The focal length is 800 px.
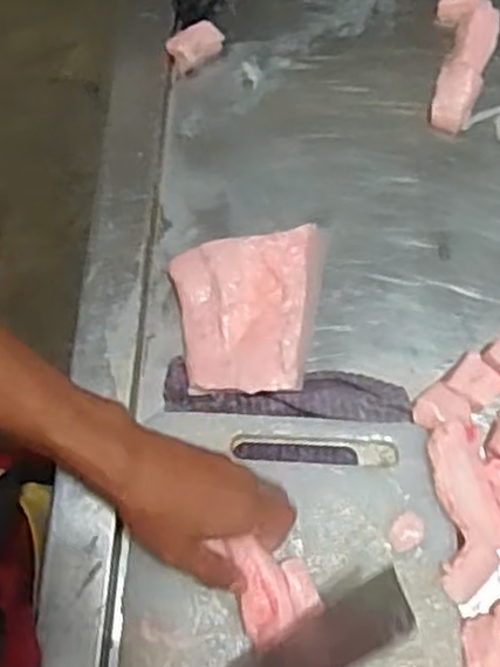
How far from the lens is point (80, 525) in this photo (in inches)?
23.16

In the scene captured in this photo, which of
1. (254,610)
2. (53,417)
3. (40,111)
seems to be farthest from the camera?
(40,111)

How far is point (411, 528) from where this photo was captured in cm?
58.5

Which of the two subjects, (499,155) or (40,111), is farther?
(40,111)

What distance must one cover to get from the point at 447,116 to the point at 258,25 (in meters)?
0.198

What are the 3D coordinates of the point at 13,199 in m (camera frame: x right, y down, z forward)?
(-0.467, -0.265, 1.583)

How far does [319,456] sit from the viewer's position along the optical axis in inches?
24.31

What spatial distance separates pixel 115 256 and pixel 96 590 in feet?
0.846

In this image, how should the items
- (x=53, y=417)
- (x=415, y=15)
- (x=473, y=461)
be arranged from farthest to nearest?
(x=415, y=15), (x=473, y=461), (x=53, y=417)

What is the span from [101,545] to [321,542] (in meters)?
0.160

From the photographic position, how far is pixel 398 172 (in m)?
0.699

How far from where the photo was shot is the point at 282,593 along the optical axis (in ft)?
1.804

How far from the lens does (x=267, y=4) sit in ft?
2.478

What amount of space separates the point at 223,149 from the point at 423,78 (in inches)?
7.75

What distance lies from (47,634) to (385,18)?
0.604 metres

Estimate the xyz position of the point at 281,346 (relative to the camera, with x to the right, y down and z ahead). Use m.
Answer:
(0.024, 0.010, 0.604)

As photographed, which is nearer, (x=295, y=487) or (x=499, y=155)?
(x=295, y=487)

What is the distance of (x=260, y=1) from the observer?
756mm

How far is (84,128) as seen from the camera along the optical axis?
5.330ft

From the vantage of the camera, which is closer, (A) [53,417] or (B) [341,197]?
(A) [53,417]

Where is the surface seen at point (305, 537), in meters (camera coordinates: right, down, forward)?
(0.040, 0.149, 0.588)

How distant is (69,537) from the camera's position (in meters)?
0.585

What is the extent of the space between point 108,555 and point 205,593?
2.96 inches
